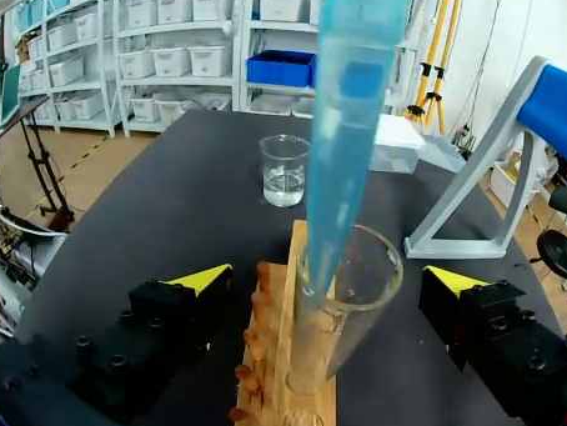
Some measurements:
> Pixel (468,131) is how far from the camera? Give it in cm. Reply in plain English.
Pixel (468,131) is at a depth of 195.0 cm.
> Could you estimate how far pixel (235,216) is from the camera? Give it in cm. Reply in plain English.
Pixel (235,216) appears at a camera distance of 35.5 cm.
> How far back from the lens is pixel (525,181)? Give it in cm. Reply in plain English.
Pixel (525,181) sits 20.6 cm from the camera.
